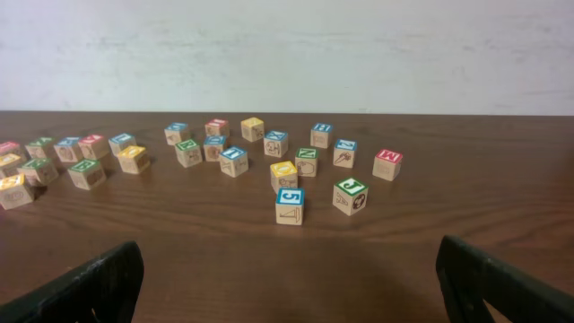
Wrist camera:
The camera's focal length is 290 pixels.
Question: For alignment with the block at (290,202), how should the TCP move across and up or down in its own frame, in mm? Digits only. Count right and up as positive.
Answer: 5, -107

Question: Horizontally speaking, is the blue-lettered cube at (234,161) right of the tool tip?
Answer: No.

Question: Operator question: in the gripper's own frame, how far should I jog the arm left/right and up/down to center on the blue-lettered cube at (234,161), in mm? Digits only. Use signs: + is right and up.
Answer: -72, -101

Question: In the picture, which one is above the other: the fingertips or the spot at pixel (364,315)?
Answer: The fingertips.

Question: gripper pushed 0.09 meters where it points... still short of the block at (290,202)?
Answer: Yes.

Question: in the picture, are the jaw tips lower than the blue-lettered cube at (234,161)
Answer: Yes.

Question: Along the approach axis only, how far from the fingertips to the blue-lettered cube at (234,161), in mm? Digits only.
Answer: 300

